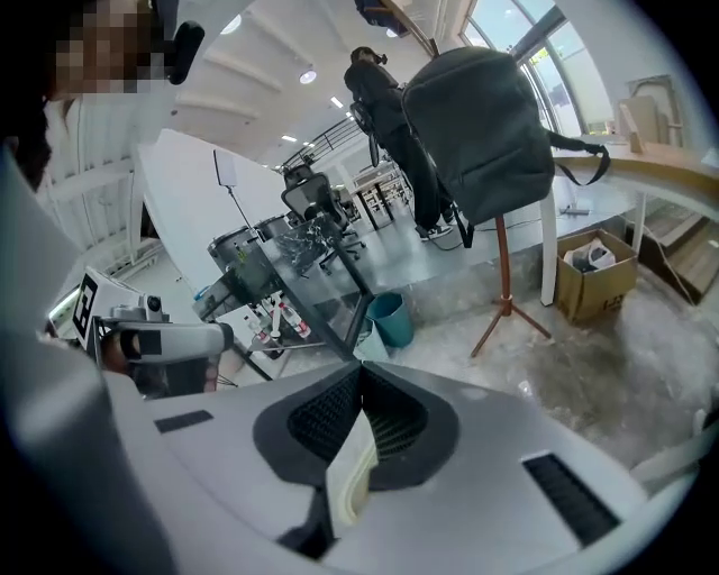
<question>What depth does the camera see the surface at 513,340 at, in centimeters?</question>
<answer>Approximately 65 cm.</answer>
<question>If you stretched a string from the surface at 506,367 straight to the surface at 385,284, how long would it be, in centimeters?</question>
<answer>Around 81 cm, point to point.</answer>
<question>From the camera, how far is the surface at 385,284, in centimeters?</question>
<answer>The surface at 385,284 sits about 110 cm away.</answer>
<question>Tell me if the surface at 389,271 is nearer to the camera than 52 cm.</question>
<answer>No.</answer>
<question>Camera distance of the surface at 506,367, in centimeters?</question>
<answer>I'd estimate 58 cm.</answer>
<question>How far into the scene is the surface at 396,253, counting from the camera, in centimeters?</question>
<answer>Around 151 cm.</answer>
